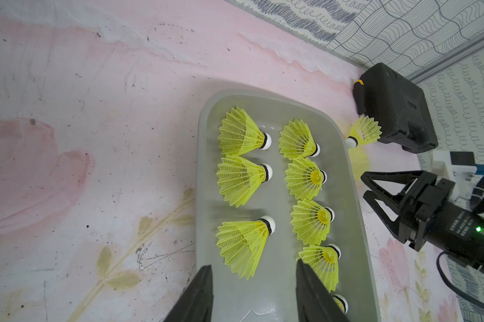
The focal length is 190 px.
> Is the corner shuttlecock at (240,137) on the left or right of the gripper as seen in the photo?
left
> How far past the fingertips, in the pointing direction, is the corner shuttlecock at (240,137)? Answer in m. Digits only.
0.181
